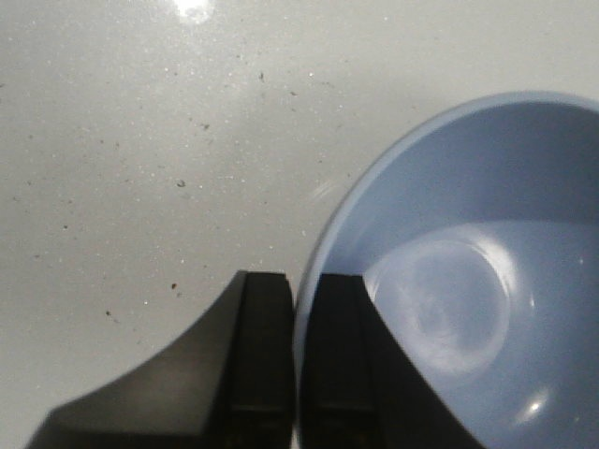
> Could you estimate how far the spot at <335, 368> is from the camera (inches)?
The camera is 3.2 inches from the spot at <335, 368>.
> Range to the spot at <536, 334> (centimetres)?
About 16.9 centimetres from the camera.
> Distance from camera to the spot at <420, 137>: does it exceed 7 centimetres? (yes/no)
Yes
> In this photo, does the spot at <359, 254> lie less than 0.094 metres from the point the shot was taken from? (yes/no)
No
